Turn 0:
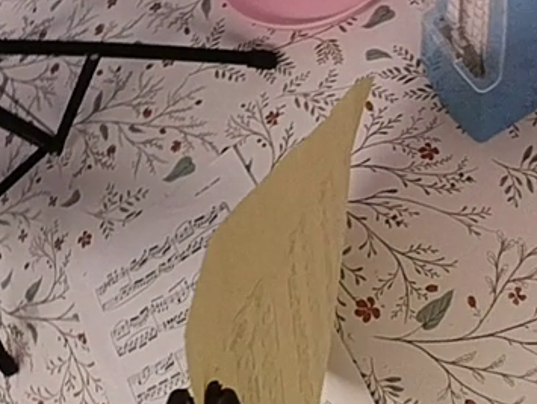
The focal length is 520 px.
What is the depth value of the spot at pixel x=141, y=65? Close to 20.4 in.
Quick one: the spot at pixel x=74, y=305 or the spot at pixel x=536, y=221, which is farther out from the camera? My answer is the spot at pixel x=74, y=305.
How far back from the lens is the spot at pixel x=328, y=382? Close to 14.2 in.
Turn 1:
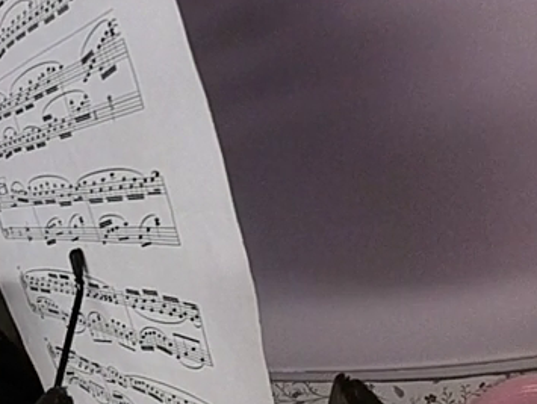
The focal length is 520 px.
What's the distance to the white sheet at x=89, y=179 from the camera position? Looks like 7.5 in.
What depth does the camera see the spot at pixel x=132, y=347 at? It's roughly 8.4 in from the lens.
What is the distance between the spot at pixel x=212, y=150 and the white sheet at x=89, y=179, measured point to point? 2.7 in
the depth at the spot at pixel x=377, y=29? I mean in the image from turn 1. Its depth is about 21.5 in.
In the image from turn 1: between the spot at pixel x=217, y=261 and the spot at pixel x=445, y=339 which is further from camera The spot at pixel x=445, y=339 is further away.
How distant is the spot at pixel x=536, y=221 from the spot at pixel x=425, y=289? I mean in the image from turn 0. approx 3.7 in
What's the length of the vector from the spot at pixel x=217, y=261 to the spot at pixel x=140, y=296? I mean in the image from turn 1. Looks like 2.1 in.
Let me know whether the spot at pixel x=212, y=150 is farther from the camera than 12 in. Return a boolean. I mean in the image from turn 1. false
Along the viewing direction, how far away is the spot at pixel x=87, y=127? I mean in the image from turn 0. Its depth is about 20.6 in.
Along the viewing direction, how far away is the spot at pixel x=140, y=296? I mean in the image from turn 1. About 7.7 in from the camera.
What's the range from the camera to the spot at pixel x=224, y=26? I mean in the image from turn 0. Roughly 19.4 in.
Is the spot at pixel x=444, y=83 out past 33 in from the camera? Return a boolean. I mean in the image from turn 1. false
